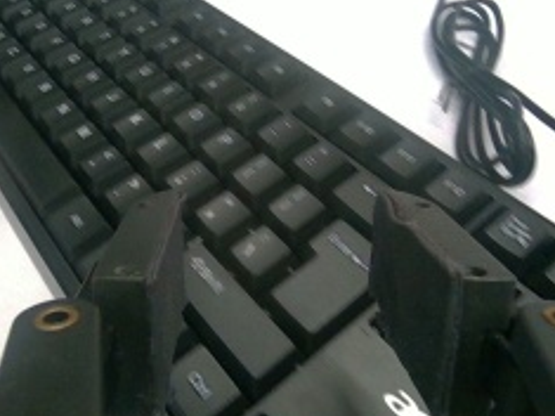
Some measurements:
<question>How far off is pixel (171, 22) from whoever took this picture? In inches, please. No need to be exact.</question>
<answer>9 in</answer>
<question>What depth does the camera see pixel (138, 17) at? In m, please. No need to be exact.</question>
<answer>0.24 m</answer>
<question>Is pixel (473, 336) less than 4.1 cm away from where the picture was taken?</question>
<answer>no</answer>
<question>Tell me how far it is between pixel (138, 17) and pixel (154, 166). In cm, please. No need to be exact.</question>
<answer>10 cm</answer>
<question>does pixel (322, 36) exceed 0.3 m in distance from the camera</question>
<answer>no</answer>
